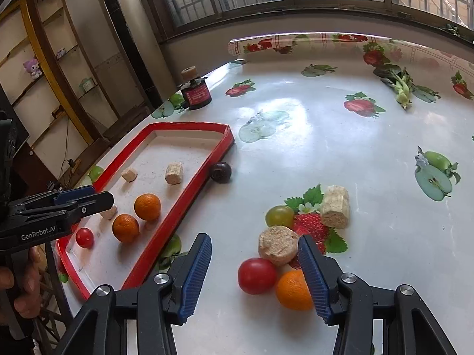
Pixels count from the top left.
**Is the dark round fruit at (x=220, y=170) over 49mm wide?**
no

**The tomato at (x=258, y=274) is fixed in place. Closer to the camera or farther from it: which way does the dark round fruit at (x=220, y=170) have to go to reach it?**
closer

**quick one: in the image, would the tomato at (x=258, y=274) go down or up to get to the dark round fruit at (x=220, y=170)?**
up

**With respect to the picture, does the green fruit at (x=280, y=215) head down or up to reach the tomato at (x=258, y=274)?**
down

